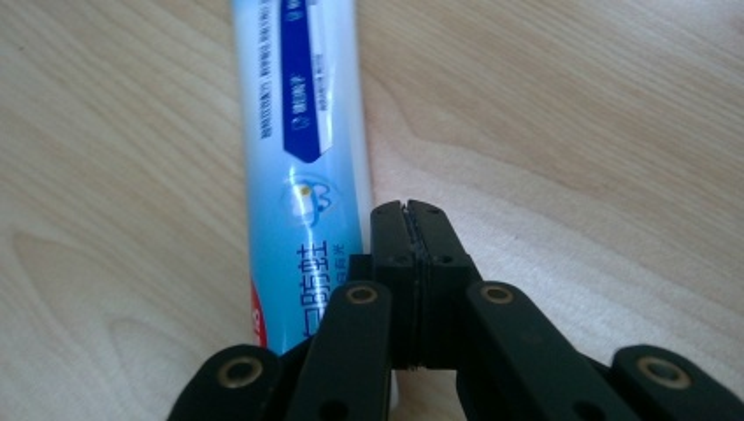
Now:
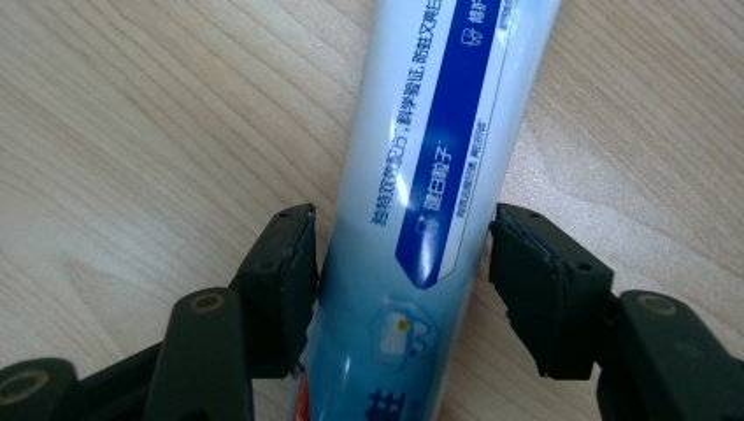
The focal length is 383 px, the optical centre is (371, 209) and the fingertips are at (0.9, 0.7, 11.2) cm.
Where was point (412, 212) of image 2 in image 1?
[287, 119]
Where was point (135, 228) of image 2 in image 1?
[79, 201]
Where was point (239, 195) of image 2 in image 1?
[166, 167]
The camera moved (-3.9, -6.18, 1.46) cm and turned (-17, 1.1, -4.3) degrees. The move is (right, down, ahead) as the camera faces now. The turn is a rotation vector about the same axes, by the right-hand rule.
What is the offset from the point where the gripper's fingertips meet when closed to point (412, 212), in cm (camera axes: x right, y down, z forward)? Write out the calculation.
Same point in image 1: (287, 119)
Lens distortion: small
Without the rotation = (287, 119) rotated by (17, -1.1, 4.3) degrees = (280, -22)
Parallax in y = -22 − 212 = -234 px
Pixels from centre = -22 − 209 = -231 px
Depth = (focal length × move down − pixels from centre × move ahead) / parallax = (383 × (-6.18) − (-231) × 1.46) / (-234) = (-2366.94 − (-337.26)) / (-234) = -2029.68 / (-234) = 8.7 cm
Right of the camera = (x − centre x) × depth / focal length = (412 − 371) × 8.7 / 383 = 0.9 cm
Down from the camera = (y − centre y) × depth / focal length = (212 − 209) × 8.7 / 383 = 0.1 cm
Offset = (right, down, depth) − fingertips = (0.9, 0.1, 8.7) − (0.9, 0.7, 11.2) = (0.0, -0.6, -2.5) cm
Between the fingers? maybe
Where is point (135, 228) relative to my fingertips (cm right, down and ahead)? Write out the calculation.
Same point in image 1: (79, 201)
Lens distortion: small
Without the rotation = (79, 201) rotated by (17, -1.1, 4.3) degrees = (54, 57)
Parallax in y = 57 − 228 = -171 px
Pixels from centre = 57 − 209 = -152 px
Depth = (focal length × move down − pixels from centre × move ahead) / parallax = (383 × (-6.18) − (-152) × 1.46) / (-171) = (-2366.94 − (-221.92)) / (-171) = -2145.02 / (-171) = 12.5 cm
Right of the camera = (x − centre x) × depth / focal length = (135 − 371) × 12.5 / 383 = -7.7 cm
Down from the camera = (y − centre y) × depth / focal length = (228 − 209) × 12.5 / 383 = 0.6 cm
Offset = (right, down, depth) − fingertips = (-7.7, 0.6, 12.5) − (0.9, 0.7, 11.2) = (-8.6, -0.1, 1.3) cm
Between the fingers? no
